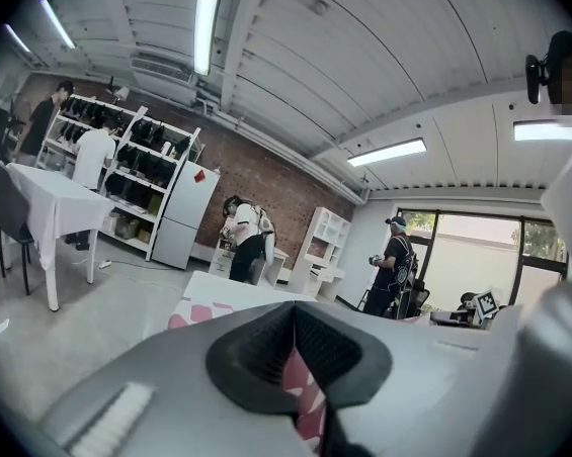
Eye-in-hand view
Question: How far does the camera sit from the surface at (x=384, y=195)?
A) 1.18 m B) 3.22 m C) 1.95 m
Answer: B) 3.22 m

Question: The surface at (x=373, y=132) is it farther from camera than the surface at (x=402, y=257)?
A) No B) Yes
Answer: B) Yes

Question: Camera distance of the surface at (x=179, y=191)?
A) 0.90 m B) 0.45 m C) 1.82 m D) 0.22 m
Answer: C) 1.82 m

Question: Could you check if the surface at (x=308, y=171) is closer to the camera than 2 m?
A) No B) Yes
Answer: A) No

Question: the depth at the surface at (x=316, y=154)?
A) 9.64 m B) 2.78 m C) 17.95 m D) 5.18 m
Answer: B) 2.78 m

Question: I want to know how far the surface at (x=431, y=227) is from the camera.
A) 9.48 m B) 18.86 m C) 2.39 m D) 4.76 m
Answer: C) 2.39 m

